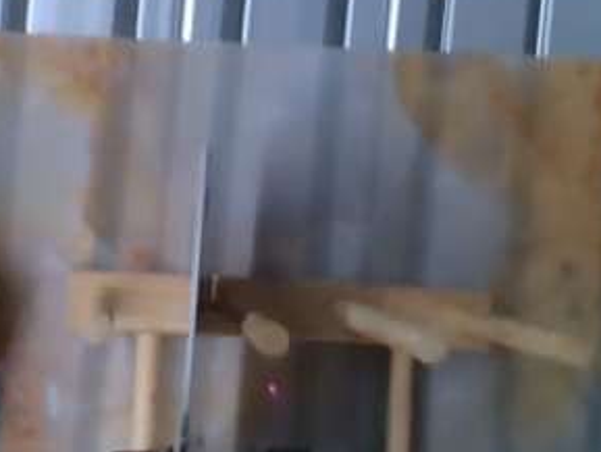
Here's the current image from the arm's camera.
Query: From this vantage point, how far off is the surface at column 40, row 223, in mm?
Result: 335 mm
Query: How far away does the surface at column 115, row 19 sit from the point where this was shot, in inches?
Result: 13.4 in
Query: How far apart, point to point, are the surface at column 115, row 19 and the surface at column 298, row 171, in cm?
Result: 8.9 cm
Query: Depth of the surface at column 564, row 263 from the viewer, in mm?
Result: 380 mm
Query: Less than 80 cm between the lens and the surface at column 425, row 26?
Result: yep
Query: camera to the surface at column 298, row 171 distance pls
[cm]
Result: 35.6 cm
